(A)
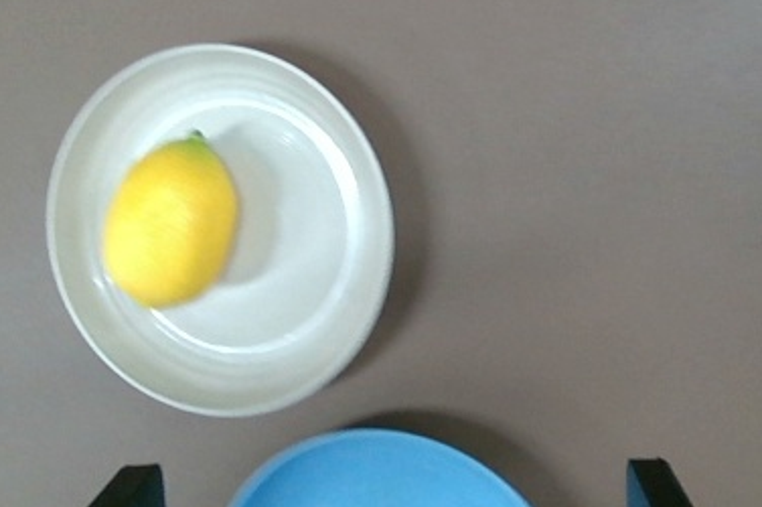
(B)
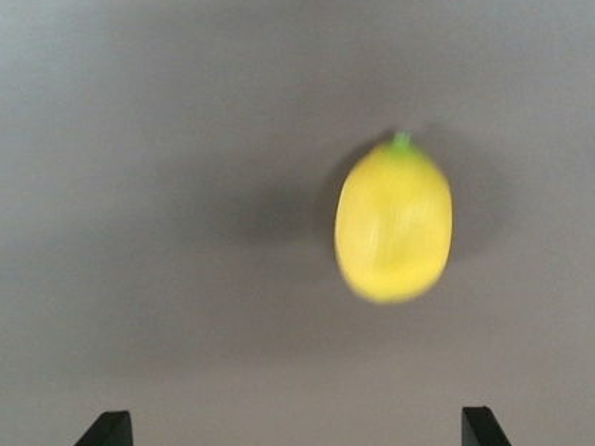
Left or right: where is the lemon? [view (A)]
Left.
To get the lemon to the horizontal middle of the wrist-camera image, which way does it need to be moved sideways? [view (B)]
Left.
